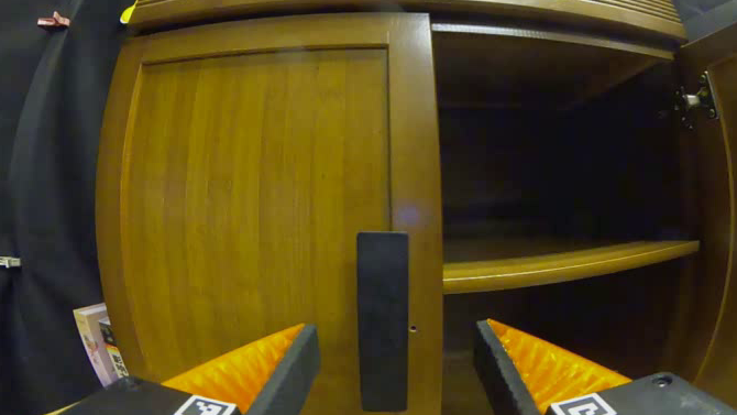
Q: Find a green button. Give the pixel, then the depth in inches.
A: I don't see a green button.
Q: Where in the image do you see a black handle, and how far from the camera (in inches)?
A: column 383, row 319, 7.7 inches
